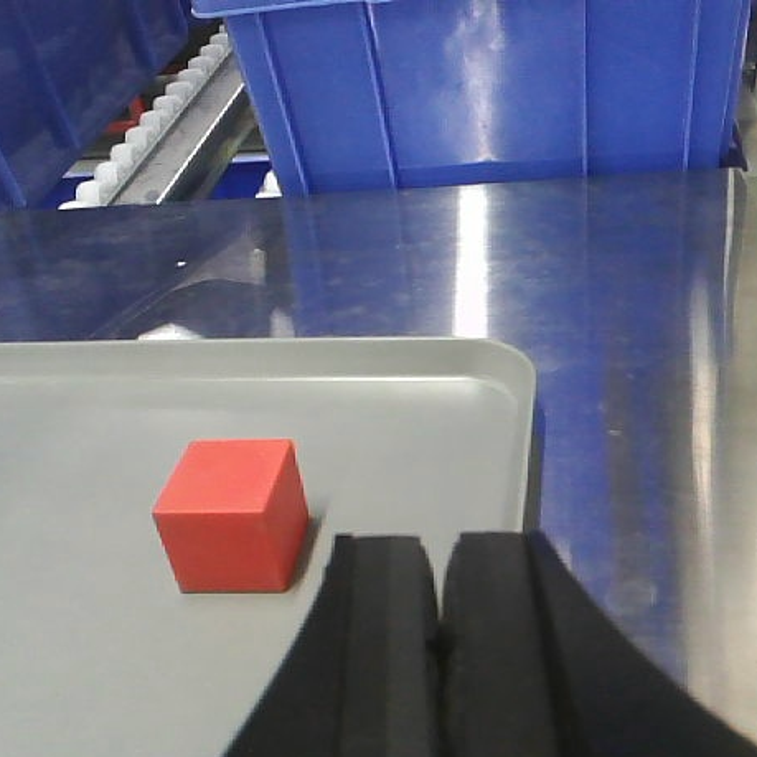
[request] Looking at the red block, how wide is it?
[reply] Probably around 0.054 m.
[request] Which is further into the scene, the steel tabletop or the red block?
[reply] Probably the steel tabletop.
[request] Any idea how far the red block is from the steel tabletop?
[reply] Around 0.208 m.
